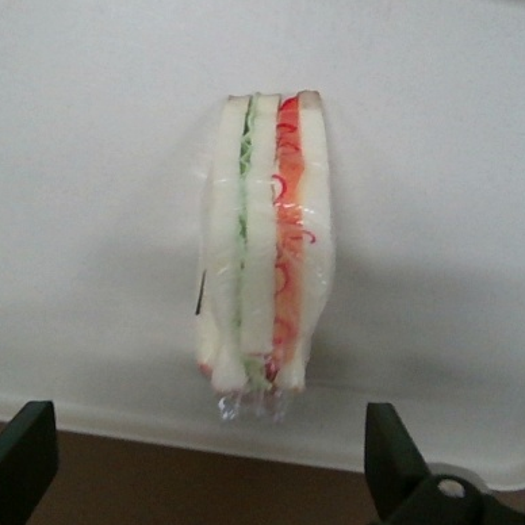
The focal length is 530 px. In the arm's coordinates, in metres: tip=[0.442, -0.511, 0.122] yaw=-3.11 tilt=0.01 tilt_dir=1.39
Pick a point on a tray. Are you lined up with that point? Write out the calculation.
Tray: at (71, 46)
Where the gripper would land: (224, 347)
Error right in the picture: about -0.076 m
Error up in the picture: about 0.131 m
Picture right, in the arm's axes = (cos(yaw), sin(yaw)) = (cos(-3.11), sin(-3.11)) = (-1.000, -0.032)
Picture up, in the arm's axes = (-sin(yaw), cos(yaw)) = (0.032, -1.000)
Move = error right * picture right + error up * picture up = -0.076 * (-1.000, -0.032) + 0.131 * (0.032, -1.000) = (0.080, -0.129) m
Goal = tip + move = (0.442, -0.511) + (0.080, -0.129) = (0.522, -0.640) m
Distance to move = sqrt(0.080^2 + (-0.129)^2) = 0.152 m
Lined up (within 0.02 m)? 0.152 >= 0.02, so no
